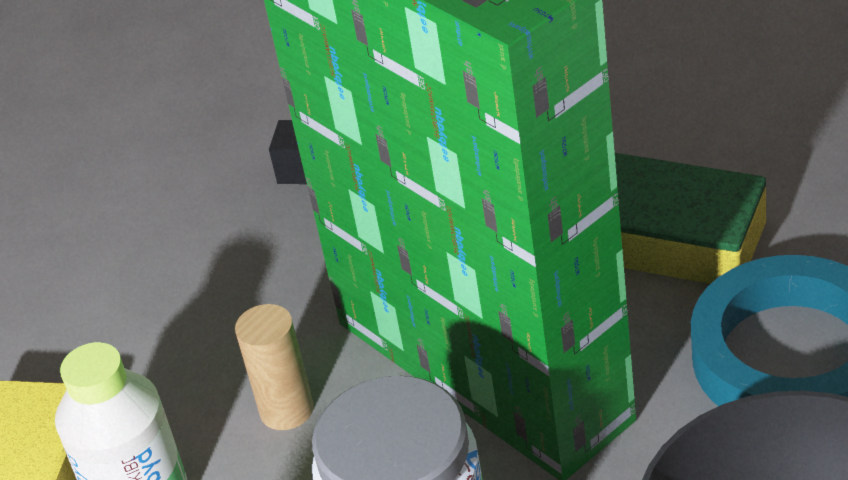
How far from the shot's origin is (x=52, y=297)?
1108 mm

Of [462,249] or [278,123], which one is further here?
[278,123]

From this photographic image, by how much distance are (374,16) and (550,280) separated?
0.148 meters

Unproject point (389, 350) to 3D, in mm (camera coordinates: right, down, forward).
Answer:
(-19, 62, 1025)

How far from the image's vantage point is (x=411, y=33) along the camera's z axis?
0.813 m

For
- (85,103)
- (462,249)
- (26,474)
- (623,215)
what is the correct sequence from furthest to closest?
(85,103)
(623,215)
(26,474)
(462,249)

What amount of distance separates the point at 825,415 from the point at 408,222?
227mm

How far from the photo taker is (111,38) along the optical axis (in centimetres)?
129.8

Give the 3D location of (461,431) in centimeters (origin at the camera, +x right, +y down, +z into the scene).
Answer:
(1.7, 8.5, 81.3)

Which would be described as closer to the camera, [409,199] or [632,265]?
[409,199]

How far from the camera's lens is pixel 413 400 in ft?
2.723

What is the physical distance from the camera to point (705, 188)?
1.049m

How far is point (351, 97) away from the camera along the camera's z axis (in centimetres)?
89.0

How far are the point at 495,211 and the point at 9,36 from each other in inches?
23.28

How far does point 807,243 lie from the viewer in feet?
3.466

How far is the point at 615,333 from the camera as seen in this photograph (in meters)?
0.921

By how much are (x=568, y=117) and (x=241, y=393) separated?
0.308 m
